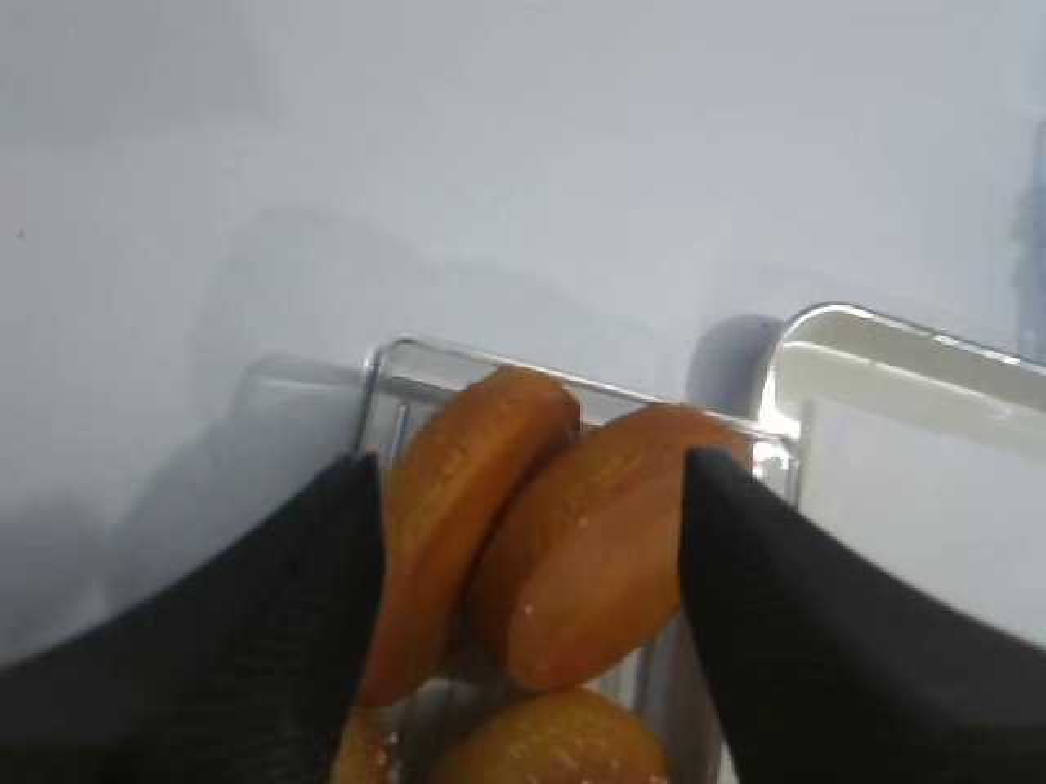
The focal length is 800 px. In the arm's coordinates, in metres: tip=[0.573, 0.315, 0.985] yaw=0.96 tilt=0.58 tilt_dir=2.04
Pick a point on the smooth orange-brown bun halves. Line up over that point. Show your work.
Smooth orange-brown bun halves: pixel (538, 547)
Where the gripper would land: (449, 514)
Gap right in the image ≈ 0.025 m
Gap up in the image ≈ -0.009 m
Image right, in the arm's axes = (cos(yaw), sin(yaw)) = (cos(0.96), sin(0.96)) = (0.574, 0.819)
Image up, in the arm's axes = (-sin(yaw), cos(yaw)) = (-0.819, 0.574)
Move = gap right × image right + gap up × image up = 0.025 × (0.574, 0.819) + (-0.009) × (-0.819, 0.574) = (0.022, 0.015) m
Target = tip + move = (0.573, 0.315) + (0.022, 0.015) = (0.595, 0.330) m
Length of the move = √(0.022² + 0.015²) = 0.027 m
Lined up to begin with (within 0.02 m)? 0.027 ≥ 0.02, so no
